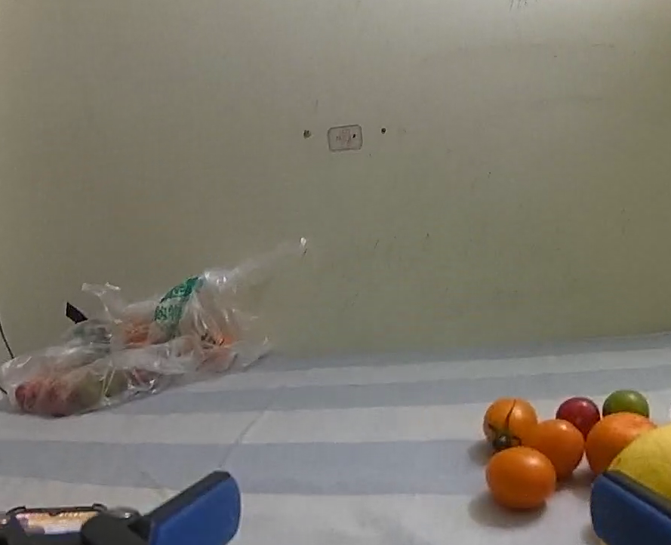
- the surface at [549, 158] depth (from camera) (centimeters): 51.1
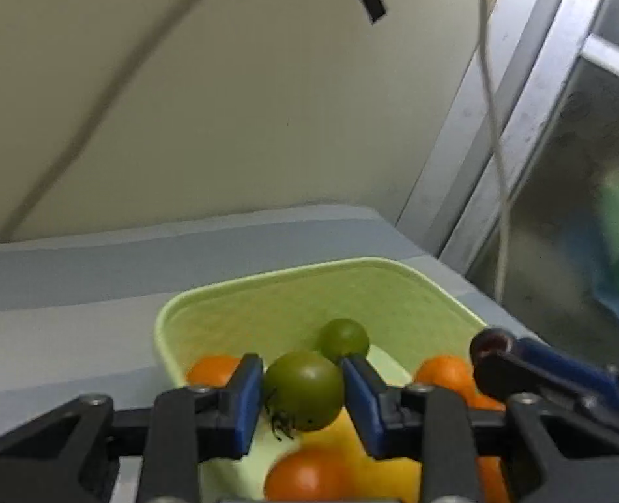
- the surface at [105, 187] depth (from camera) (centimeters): 32.8
